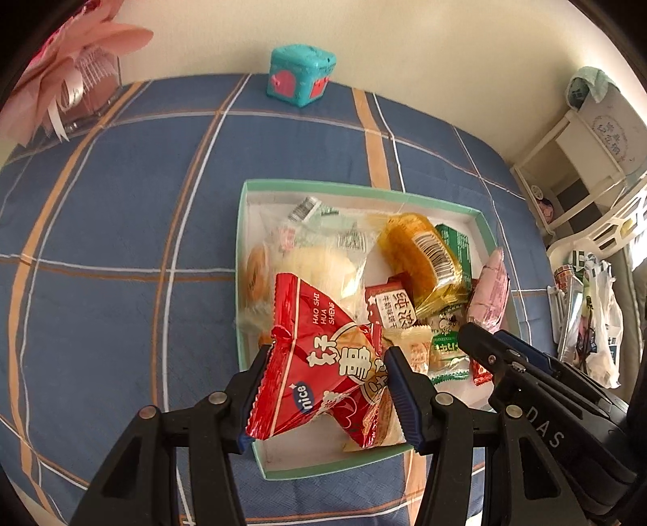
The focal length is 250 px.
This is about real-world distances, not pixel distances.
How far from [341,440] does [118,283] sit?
0.756 feet

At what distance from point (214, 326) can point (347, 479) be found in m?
0.164

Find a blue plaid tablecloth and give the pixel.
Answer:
[121, 211]

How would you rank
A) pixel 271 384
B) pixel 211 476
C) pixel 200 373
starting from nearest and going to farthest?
pixel 211 476
pixel 271 384
pixel 200 373

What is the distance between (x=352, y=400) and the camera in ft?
0.334

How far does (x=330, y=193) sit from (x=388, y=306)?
11.7 centimetres

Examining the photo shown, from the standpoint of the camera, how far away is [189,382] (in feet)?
0.509

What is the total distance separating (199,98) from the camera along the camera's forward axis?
0.254 metres

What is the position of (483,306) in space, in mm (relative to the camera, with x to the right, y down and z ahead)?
(142, 20, 194)

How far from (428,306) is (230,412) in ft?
0.554

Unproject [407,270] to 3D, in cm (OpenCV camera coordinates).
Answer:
(6.7, -1.1, 20.2)

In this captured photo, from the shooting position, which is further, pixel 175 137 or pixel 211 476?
pixel 175 137

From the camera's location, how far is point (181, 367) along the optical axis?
0.157 meters

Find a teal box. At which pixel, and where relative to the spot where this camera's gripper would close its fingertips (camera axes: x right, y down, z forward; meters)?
(301, 75), offset (-0.034, -0.315, 0.113)

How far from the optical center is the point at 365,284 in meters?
0.220

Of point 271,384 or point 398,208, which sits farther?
point 398,208

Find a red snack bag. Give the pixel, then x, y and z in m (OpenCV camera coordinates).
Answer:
(319, 372), at (-0.003, 0.033, 0.089)

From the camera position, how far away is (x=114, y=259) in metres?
0.164

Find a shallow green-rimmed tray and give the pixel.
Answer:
(356, 188)

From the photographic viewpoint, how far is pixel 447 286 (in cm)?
18.9

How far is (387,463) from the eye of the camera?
0.169m
